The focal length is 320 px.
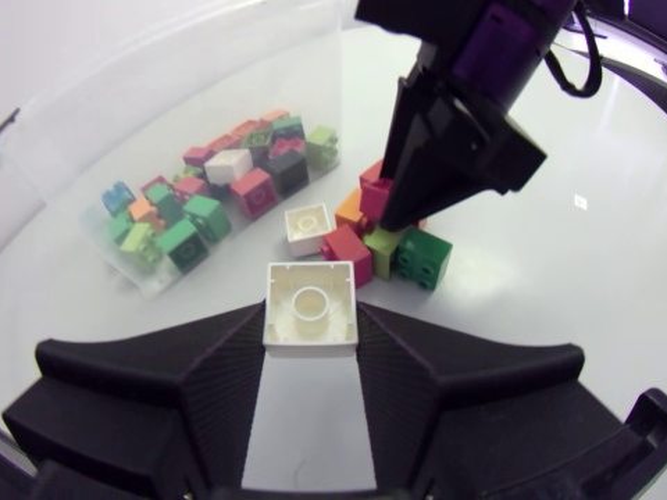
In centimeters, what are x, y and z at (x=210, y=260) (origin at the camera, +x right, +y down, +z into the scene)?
(-10.3, 1.0, 25.0)

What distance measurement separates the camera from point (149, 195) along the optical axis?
0.177 metres

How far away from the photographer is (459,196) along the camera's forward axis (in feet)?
0.500

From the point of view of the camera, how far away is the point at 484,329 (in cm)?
18.5

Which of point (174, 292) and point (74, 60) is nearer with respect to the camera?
point (174, 292)

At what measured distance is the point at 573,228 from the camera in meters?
0.221

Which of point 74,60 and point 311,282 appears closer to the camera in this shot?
point 311,282

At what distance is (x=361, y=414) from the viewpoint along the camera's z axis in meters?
0.163

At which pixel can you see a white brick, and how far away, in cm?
(311, 297), 10.9 cm

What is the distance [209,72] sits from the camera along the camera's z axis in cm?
14.8

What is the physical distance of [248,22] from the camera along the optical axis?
14.2 centimetres

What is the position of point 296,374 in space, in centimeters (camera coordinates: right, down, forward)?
(-2.2, 7.7, 18.3)

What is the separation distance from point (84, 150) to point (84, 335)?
0.182m

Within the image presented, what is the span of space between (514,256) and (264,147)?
209 mm

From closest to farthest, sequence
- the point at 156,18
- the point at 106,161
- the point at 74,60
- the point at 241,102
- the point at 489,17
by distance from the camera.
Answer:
the point at 489,17 < the point at 106,161 < the point at 241,102 < the point at 74,60 < the point at 156,18

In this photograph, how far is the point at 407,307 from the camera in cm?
20.3

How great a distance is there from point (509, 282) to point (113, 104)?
10.66 inches

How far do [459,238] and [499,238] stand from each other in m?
0.035
